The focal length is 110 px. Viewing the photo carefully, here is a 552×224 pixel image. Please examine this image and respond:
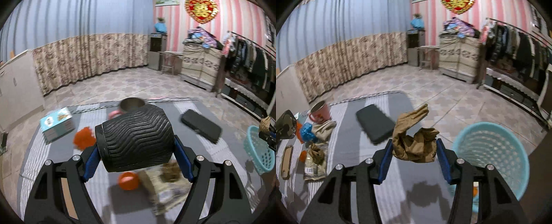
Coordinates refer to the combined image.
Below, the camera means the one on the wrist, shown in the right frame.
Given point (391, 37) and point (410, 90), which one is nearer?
point (410, 90)

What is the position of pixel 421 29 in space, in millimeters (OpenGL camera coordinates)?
(171, 2078, -2044)

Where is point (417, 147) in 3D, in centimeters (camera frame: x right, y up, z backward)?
(0.3, -3.4, -10.1)

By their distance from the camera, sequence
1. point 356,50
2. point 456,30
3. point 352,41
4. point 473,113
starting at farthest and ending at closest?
point 356,50 → point 352,41 → point 456,30 → point 473,113

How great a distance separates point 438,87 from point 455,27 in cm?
118.4

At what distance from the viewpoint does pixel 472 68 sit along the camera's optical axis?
1.539m

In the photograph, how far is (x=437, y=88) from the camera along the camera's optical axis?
1552 mm

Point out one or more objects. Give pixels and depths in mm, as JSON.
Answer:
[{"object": "grey striped bench", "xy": [351, 154], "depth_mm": 217}, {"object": "crumpled brown paper wad", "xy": [414, 144], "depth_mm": 104}]

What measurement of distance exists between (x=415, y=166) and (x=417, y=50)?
2.687 metres

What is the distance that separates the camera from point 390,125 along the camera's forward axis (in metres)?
0.277

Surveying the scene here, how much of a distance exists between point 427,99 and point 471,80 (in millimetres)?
1047

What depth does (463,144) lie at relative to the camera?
0.260 meters

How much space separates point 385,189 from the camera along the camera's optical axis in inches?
6.27

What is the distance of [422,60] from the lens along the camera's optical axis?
2.403 m

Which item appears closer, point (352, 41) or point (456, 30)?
point (456, 30)

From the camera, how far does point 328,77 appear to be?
5.100 ft

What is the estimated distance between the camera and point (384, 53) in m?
2.292

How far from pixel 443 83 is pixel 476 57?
76.0cm
